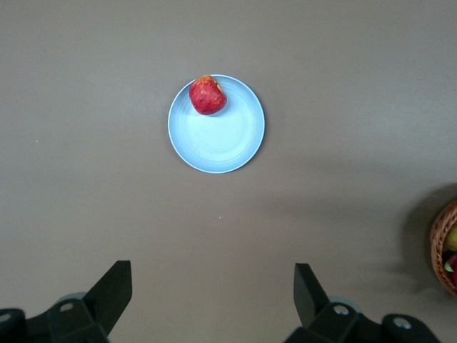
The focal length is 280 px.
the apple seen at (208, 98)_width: 2.4 in
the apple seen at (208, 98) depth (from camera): 20.0 in
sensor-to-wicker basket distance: 20.3 in
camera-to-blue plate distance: 23.0 in
